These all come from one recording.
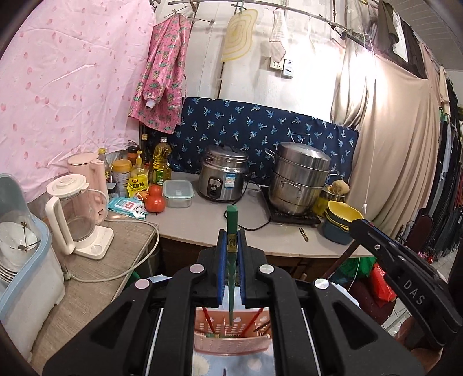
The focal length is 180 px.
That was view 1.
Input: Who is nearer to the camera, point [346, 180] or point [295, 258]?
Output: Point [295, 258] is in front.
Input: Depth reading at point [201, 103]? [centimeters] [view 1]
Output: About 97.5cm from the camera.
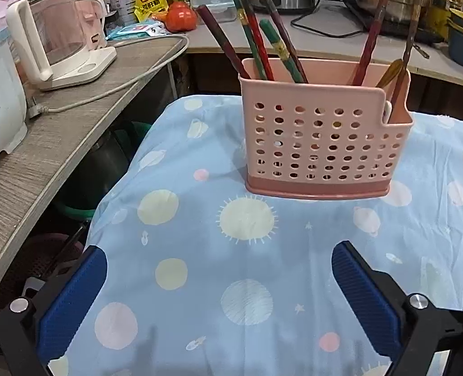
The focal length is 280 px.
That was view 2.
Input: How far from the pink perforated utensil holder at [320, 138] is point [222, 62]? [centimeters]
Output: Looks like 56.8cm.
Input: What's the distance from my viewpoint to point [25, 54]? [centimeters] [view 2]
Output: Around 34.0cm.
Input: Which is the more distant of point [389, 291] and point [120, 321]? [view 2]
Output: Probably point [120, 321].
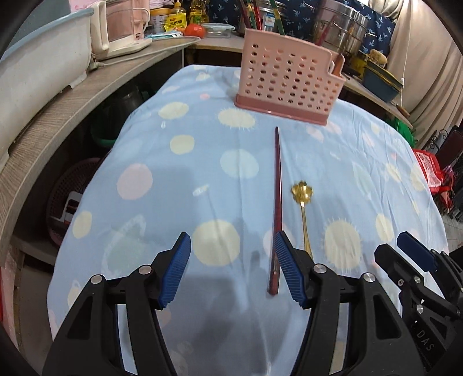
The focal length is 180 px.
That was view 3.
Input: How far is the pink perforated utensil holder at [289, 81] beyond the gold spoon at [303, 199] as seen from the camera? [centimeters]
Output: 4.3cm more distance.
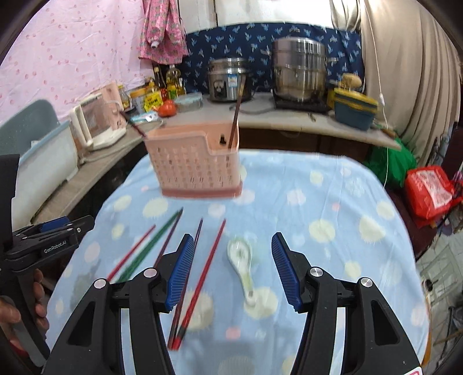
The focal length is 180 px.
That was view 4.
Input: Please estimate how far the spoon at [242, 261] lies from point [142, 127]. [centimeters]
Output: It comes to 66.7cm.
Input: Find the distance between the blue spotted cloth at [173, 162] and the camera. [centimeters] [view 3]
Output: About 20.7cm from the camera.
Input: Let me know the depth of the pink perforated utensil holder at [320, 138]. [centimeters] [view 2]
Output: Somewhere near 25.9cm.
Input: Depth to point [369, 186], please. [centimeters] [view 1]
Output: Around 93.7cm.
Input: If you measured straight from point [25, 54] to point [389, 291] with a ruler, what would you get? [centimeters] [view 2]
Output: I'd say 55.2cm.
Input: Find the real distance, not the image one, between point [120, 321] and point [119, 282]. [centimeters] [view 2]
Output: I'd say 4.4cm.
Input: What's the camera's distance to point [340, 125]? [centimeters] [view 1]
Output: 98.5cm, roughly.
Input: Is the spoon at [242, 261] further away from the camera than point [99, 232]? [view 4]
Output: no
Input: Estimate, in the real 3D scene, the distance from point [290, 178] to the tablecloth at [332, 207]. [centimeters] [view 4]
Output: approx 12.0cm
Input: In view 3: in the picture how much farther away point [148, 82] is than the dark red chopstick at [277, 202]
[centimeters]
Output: Just about 31.4cm.
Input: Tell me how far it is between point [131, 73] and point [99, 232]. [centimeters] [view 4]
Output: approx 104.9cm
